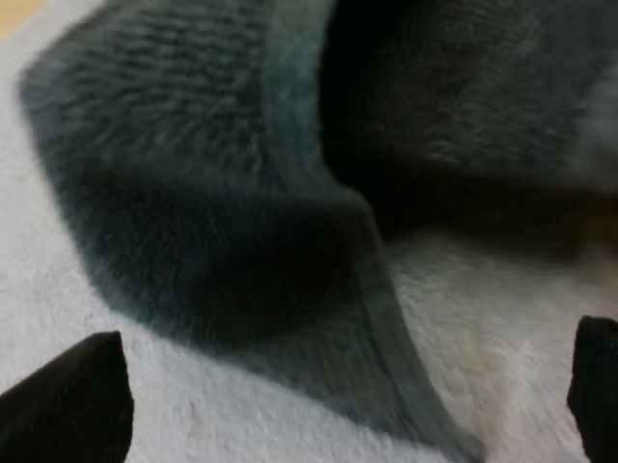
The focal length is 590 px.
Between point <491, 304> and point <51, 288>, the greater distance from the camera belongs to point <51, 288>.
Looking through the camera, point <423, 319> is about 18.1 centimetres away.
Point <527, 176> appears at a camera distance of 16.6 centimetres.
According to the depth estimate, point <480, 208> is 17.5 centimetres from the camera.
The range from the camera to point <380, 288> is 19.0 centimetres.
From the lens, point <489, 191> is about 17.4 centimetres away.
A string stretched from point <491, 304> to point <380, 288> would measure 3.5 centimetres.
